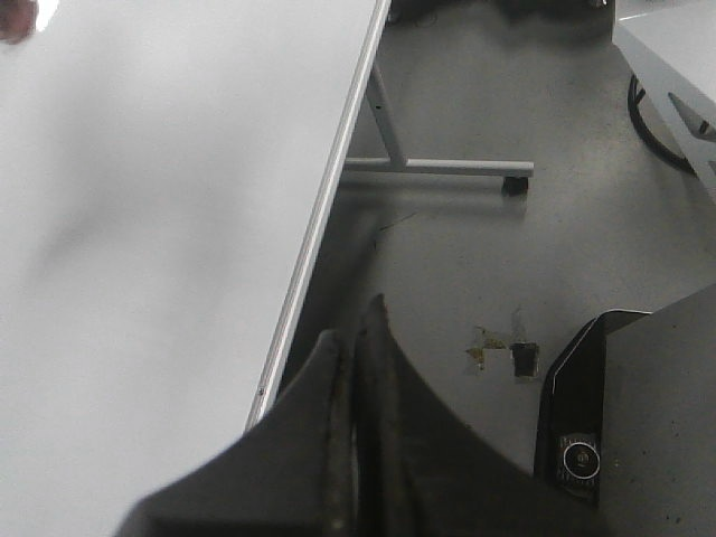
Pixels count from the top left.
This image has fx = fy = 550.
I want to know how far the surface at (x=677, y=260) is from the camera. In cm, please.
109.6 centimetres
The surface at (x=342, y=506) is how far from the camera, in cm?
6.4 centimetres
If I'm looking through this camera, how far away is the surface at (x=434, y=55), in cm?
153.8 centimetres
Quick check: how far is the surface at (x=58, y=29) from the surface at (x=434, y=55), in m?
1.294 metres
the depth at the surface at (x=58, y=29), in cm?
37.3 centimetres
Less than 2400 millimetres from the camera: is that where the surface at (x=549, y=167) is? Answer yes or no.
Yes
